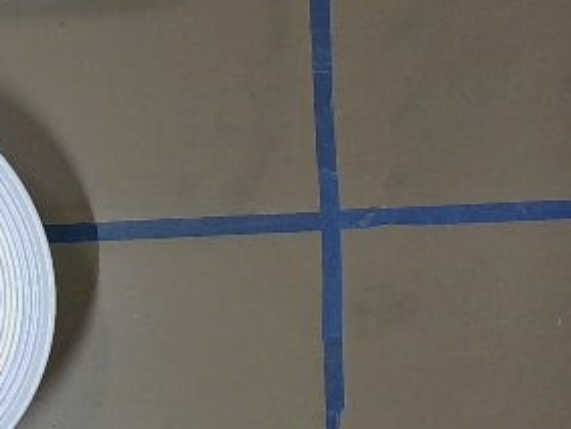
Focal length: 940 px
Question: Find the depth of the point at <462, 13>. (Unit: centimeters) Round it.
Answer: Approximately 48 centimeters.

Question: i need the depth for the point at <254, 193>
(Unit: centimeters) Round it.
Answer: Approximately 48 centimeters.

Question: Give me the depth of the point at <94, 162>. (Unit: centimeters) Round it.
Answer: Approximately 48 centimeters.

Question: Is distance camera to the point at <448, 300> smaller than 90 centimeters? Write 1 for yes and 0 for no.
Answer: 1

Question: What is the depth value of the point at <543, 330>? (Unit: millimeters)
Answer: Approximately 499 millimeters.

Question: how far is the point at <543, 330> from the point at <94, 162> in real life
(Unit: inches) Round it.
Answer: Approximately 10 inches.

